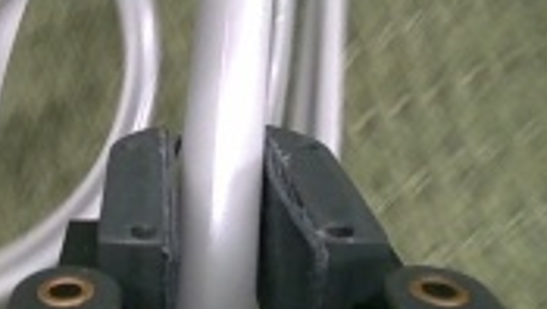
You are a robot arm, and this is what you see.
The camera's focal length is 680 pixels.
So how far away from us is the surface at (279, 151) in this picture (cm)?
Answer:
About 10 cm.
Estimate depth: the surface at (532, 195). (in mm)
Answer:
About 216 mm.
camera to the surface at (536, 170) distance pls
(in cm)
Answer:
About 22 cm.
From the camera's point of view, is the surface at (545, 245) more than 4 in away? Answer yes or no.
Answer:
Yes.
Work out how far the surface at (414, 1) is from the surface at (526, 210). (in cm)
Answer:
About 7 cm.
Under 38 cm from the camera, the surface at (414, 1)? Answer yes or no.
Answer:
Yes.
